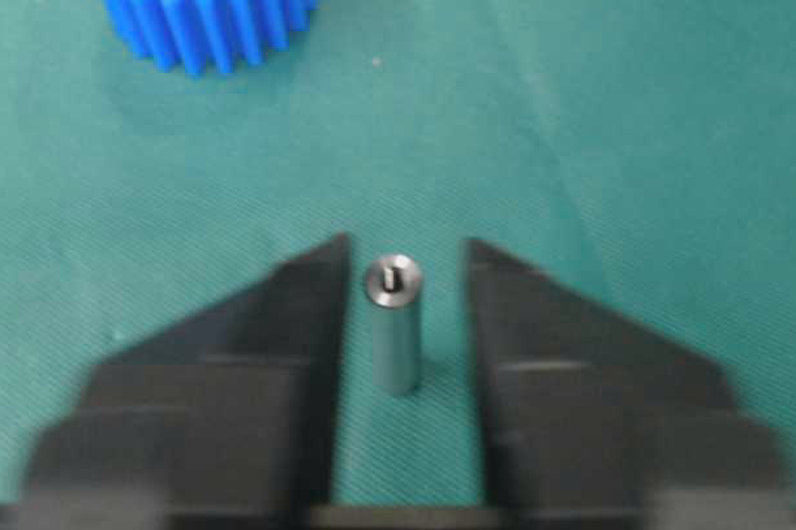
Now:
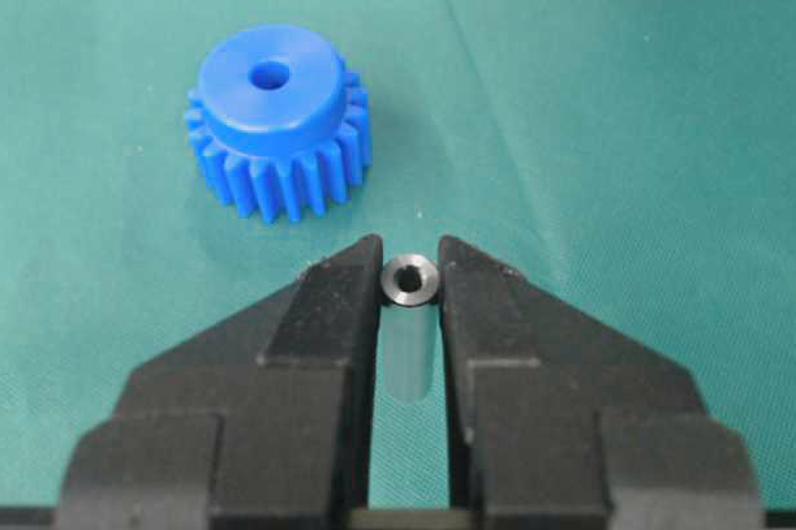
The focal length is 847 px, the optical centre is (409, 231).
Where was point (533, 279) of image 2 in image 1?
[515, 128]
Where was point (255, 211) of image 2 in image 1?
[177, 63]
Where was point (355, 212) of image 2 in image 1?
[297, 62]
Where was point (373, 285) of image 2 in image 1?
on the gripper
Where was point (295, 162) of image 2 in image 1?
out of view
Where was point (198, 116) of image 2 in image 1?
out of view
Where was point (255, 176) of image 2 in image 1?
[169, 7]
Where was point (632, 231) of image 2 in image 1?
[632, 70]
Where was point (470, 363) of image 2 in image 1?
on the gripper
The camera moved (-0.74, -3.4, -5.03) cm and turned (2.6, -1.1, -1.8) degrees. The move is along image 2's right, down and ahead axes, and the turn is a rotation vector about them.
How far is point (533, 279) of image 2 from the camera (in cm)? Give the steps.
In image 1: (515, 128)
Lens distortion: small
Corrected for the turn = (515, 128) rotated by (-2.6, 1.1, 1.8) degrees = (534, 170)
Shift in y = 170 − 279 = -109 px
Pixels from centre = 170 − 231 = -61 px
Depth = (focal length × move down − pixels from centre × move ahead) ÷ shift = (847 × (-3.4) − (-61) × (-5.03)) ÷ (-109) = (-2879.8 − 306.83) ÷ (-109) = -3186.63 ÷ (-109) = 29.2 cm
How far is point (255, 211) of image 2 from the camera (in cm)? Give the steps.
In image 1: (177, 63)
Lens distortion: small
Corrected for the turn = (177, 63) rotated by (-2.6, 1.1, 1.8) degrees = (201, 97)
Shift in y = 97 − 211 = -114 px
Pixels from centre = 97 − 231 = -134 px
Depth = (focal length × move down − pixels from centre × move ahead) ÷ shift = (847 × (-3.4) − (-134) × (-5.03)) ÷ (-114) = (-2879.8 − 674.02) ÷ (-114) = -3553.82 ÷ (-114) = 31.2 cm
